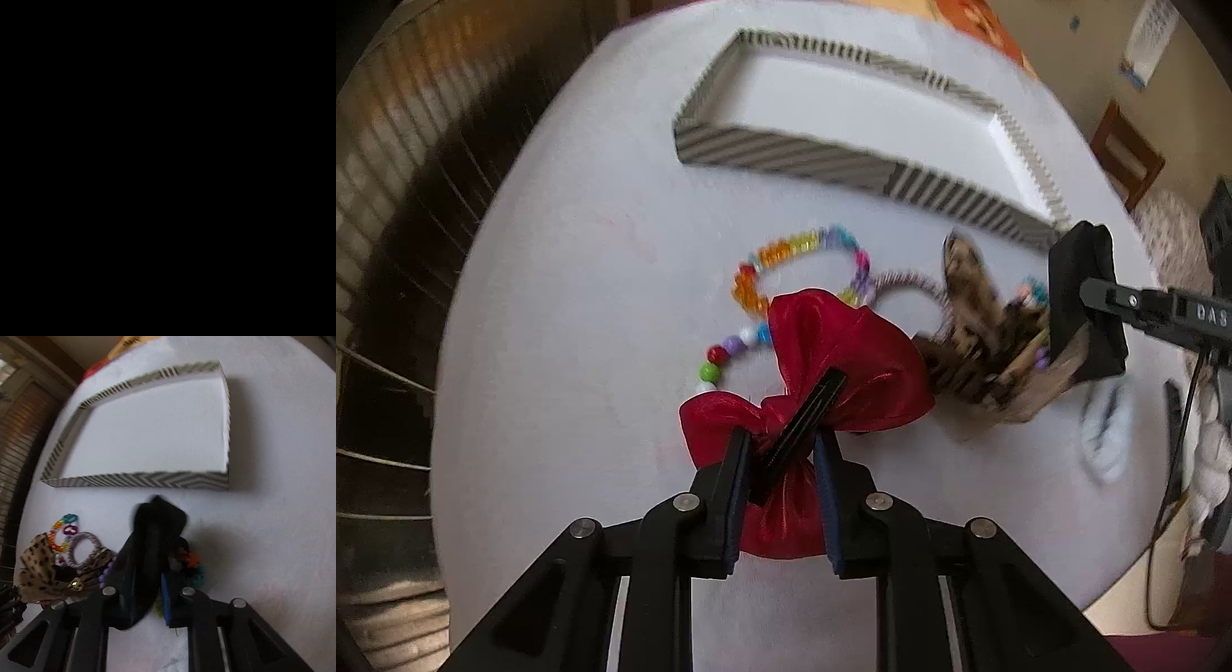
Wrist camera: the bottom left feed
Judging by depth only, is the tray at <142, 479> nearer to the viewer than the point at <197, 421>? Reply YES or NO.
YES.

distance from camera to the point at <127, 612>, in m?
Approx. 0.063 m.

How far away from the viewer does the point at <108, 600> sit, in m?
Approx. 0.066 m.

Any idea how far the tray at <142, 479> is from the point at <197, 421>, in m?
Approx. 0.111 m.

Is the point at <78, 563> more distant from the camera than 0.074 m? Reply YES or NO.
YES.

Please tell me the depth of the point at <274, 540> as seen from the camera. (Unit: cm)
Approx. 11.9 cm.

